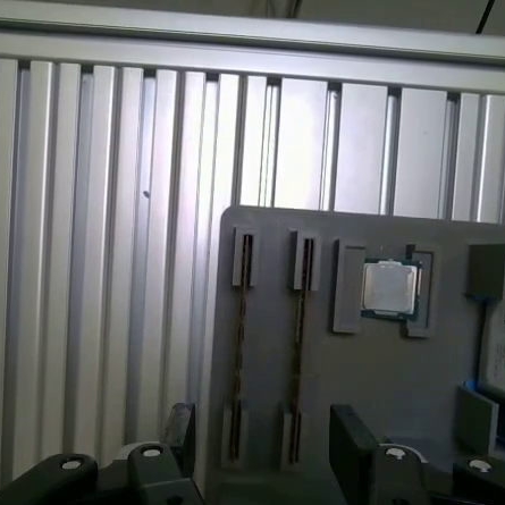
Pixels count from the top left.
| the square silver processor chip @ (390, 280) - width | 3.2 centimeters |
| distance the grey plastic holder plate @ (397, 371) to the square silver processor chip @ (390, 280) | 6.0 centimeters |
